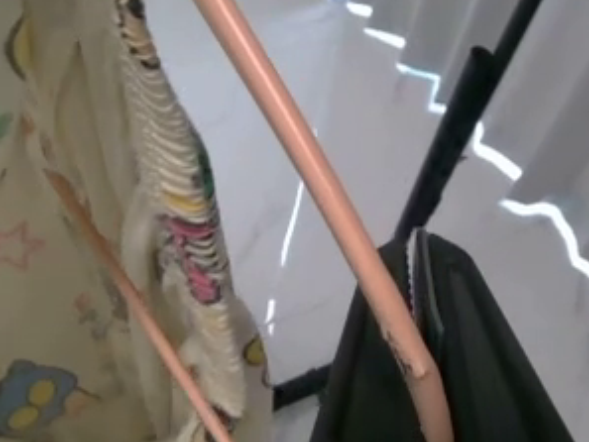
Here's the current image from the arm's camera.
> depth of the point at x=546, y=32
149.9 cm
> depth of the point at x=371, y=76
185.7 cm
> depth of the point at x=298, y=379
119.8 cm
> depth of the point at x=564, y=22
144.8 cm
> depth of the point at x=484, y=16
163.6 cm
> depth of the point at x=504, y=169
169.5 cm
